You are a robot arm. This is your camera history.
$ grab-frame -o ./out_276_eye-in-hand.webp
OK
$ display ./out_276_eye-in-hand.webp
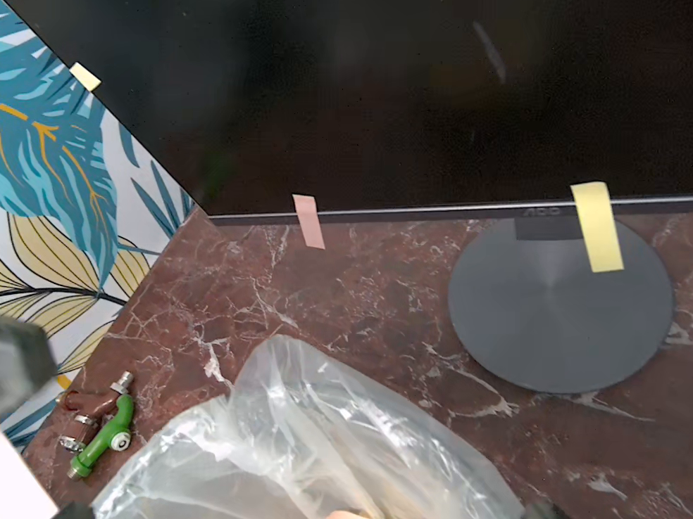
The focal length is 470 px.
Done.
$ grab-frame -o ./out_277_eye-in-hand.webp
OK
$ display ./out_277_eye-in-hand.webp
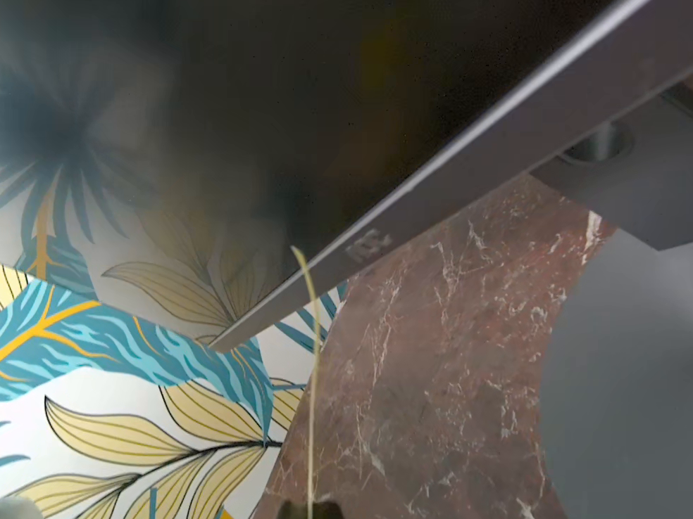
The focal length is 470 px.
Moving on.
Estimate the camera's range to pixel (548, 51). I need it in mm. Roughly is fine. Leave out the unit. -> 79
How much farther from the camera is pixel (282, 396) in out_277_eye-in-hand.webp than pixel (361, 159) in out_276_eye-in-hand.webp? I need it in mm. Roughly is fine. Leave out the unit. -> 420
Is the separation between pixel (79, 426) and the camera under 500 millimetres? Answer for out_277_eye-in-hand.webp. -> No
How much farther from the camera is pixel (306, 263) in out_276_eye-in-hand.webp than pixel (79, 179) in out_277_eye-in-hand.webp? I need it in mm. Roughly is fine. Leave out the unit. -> 483
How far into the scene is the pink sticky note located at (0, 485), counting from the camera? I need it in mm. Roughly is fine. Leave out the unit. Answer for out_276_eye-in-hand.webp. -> 124
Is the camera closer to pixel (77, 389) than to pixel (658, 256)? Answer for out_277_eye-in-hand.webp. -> No
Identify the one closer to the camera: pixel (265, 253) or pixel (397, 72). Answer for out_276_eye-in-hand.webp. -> pixel (397, 72)
